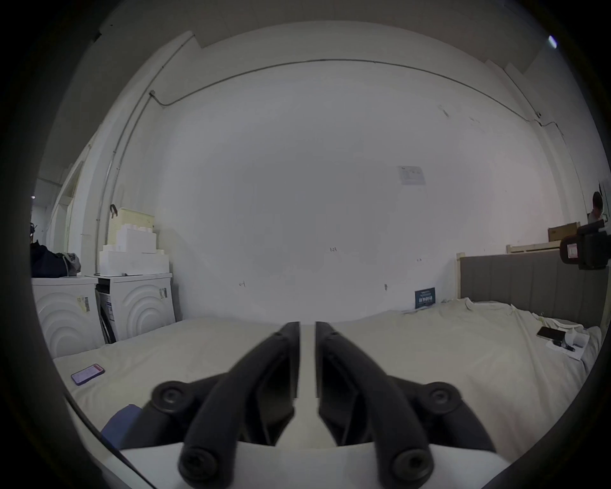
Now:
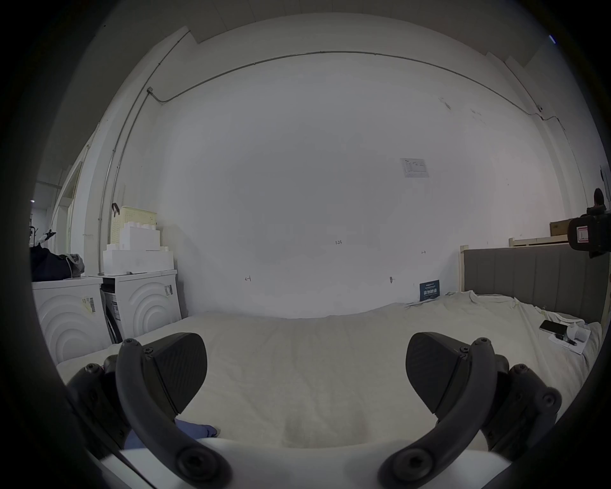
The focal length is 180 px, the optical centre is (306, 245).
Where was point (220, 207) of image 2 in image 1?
[216, 211]
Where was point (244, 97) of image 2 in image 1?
[243, 103]
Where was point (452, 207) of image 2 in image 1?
[448, 214]
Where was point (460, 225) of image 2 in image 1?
[457, 233]
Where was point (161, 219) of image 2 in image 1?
[158, 222]
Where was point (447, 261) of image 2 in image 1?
[443, 268]
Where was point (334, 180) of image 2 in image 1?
[330, 187]
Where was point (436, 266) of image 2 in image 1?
[431, 274]
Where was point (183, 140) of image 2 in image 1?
[182, 144]
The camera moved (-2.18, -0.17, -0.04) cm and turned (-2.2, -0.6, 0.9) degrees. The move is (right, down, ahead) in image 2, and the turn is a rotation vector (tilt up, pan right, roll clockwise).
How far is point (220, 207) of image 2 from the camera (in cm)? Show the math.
Match in image 1: (216, 211)
Lens distortion: too large to triangulate
Estimated depth ≈ 126.8 cm
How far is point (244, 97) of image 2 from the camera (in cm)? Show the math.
Match in image 1: (243, 103)
Lens distortion: too large to triangulate
Estimated depth ≈ 131.5 cm
